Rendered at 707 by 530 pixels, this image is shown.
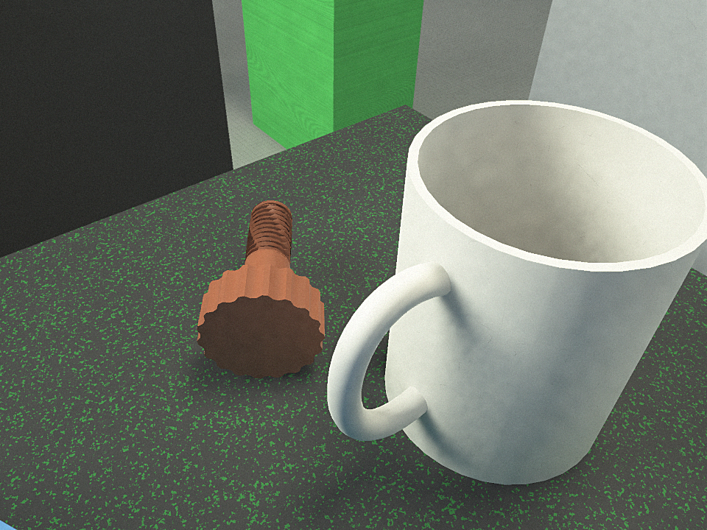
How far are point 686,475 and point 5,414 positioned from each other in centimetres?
25.3

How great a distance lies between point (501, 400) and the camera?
0.180m

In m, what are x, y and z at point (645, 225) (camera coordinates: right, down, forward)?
(0.097, -0.013, 0.198)

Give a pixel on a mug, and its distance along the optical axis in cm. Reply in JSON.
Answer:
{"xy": [512, 313], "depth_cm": 15.6}

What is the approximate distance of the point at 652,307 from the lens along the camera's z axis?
15.7 cm

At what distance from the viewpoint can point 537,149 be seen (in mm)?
214

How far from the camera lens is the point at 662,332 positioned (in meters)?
0.267

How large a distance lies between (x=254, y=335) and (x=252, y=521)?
0.064m

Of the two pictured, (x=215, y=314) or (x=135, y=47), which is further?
(x=135, y=47)

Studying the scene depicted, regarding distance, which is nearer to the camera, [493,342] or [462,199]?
[493,342]

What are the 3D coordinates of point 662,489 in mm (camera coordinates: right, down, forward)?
(109, 80, 211)

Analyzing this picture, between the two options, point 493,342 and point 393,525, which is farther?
point 393,525

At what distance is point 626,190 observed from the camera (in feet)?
0.665

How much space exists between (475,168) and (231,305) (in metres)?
0.101

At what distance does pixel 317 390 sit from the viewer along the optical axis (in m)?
0.238

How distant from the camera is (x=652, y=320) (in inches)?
6.47

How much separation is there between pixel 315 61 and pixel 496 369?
4.763ft

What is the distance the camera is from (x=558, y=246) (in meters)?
0.235
